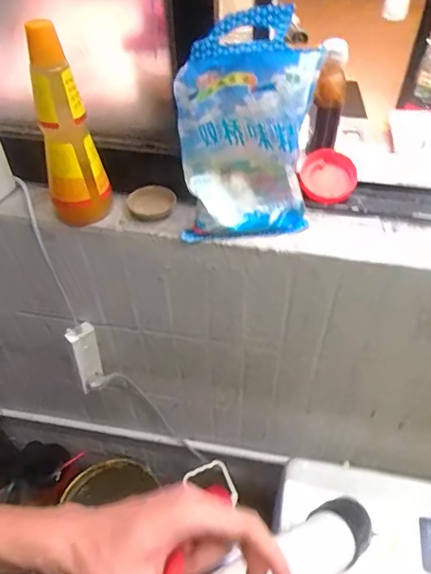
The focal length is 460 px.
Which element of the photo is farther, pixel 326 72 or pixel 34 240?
pixel 34 240

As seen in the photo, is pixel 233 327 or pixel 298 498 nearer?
pixel 233 327

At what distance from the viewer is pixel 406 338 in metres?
0.77

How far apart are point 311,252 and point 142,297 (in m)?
0.32

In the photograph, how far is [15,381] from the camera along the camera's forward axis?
120.5cm

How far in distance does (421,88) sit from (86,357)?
7.937 feet

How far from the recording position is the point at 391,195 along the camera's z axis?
0.77 meters

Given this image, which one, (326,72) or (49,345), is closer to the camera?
(326,72)

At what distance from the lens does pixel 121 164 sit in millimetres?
772

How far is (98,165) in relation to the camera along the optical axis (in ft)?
2.25

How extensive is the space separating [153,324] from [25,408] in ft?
2.08

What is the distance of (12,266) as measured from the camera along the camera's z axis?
2.854 feet

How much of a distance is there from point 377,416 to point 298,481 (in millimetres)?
249

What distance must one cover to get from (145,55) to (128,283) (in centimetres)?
37.2

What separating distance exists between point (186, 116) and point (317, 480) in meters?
0.87

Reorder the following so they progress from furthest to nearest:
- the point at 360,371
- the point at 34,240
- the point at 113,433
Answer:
the point at 113,433
the point at 360,371
the point at 34,240

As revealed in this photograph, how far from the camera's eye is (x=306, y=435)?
1112 mm

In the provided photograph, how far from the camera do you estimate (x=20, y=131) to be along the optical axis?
76.1 centimetres

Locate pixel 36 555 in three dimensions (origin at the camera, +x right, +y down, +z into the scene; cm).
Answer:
(-13.3, 19.9, 35.2)

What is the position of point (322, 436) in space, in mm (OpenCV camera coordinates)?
(254, 354, 1100)

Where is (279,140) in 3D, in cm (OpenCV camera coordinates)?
(8.4, -19.2, 60.4)

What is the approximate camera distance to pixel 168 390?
107.5 centimetres

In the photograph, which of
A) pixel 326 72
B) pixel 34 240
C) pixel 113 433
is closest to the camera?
pixel 326 72
